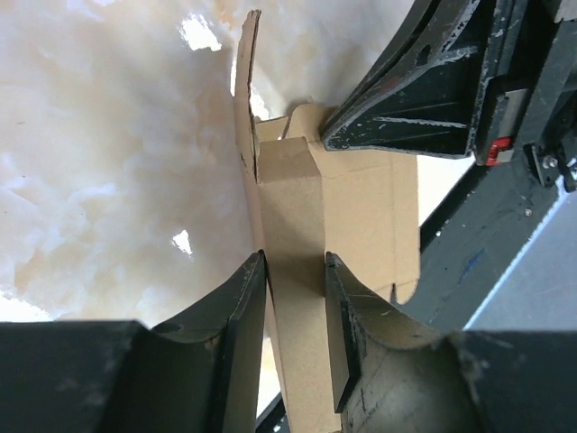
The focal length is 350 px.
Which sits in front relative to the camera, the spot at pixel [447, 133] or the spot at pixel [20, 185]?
That's the spot at pixel [20, 185].
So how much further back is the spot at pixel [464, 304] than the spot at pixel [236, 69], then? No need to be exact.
That's about 17 centimetres.
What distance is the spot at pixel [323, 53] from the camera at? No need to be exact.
Looks like 21 centimetres.
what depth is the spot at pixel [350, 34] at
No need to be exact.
Looks like 21 centimetres.
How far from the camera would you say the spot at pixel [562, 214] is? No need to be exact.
It's roughly 40 centimetres from the lens.
